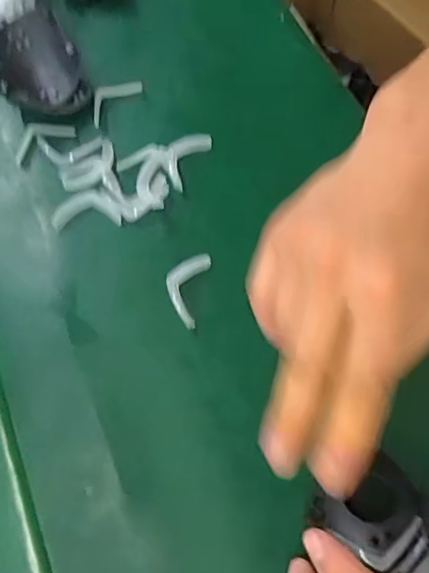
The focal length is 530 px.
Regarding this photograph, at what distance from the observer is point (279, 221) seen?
283 millimetres

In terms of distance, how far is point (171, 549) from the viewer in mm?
298

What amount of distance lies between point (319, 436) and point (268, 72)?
0.288 meters

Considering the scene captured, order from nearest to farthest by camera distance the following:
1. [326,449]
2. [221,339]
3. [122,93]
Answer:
[326,449]
[221,339]
[122,93]

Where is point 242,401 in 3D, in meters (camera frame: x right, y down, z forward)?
(0.017, 0.069, 0.325)

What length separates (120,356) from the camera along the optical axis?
1.080 feet

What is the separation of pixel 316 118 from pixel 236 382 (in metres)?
0.208

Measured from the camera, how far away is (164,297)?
1.123 ft

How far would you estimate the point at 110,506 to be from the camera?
30.1 centimetres

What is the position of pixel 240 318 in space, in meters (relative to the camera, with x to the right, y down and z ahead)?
(0.016, 0.020, 0.342)

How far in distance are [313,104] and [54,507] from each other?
0.327 metres

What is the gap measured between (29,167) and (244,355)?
0.203m

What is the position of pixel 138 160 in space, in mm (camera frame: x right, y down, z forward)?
(-55, -91, 375)

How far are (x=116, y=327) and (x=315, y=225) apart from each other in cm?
14.6

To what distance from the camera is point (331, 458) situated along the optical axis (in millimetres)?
248

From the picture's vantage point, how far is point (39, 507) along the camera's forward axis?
0.306 metres

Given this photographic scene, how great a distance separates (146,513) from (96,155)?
236mm

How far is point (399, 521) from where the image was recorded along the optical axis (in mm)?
271

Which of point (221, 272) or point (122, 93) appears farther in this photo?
point (122, 93)

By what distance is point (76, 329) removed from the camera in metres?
0.338

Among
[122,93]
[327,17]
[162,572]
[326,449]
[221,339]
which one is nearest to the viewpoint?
[326,449]

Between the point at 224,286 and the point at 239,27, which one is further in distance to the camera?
the point at 239,27
